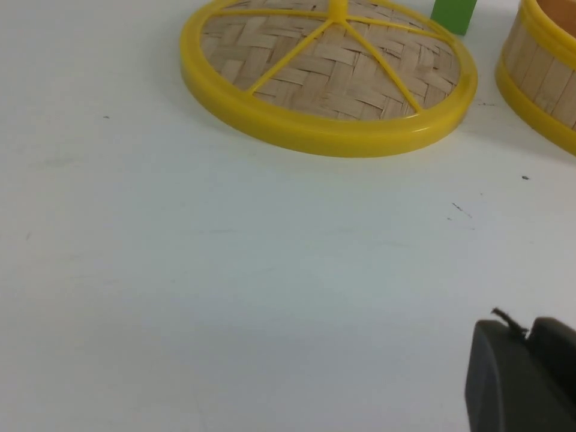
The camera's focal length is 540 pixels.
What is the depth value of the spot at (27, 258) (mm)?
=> Looks like 256 mm.
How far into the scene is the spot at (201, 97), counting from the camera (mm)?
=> 360 mm.
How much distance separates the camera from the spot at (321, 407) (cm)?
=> Roughly 21.7 cm from the viewpoint.
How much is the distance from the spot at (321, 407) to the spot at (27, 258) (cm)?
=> I'd say 15.0 cm.
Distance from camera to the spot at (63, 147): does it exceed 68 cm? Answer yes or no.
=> no
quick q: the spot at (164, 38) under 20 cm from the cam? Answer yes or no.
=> no
